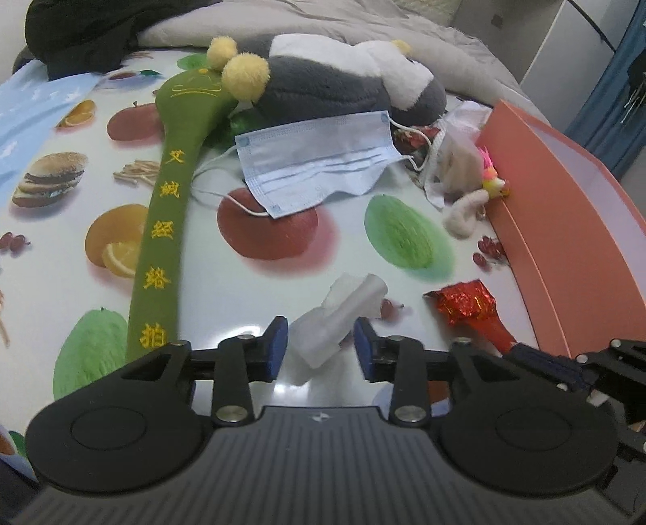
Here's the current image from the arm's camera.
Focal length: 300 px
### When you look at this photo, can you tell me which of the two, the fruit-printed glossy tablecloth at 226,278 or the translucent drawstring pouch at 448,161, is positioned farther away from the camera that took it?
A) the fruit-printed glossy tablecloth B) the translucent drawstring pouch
B

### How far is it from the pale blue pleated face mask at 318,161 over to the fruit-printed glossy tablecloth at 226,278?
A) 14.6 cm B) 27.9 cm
A

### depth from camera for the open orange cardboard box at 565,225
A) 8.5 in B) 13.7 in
A

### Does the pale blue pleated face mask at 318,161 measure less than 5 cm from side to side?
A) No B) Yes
A

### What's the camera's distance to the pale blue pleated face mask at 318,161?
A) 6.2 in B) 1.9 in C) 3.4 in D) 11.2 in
D

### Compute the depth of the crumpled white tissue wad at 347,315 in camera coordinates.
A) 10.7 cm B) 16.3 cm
B

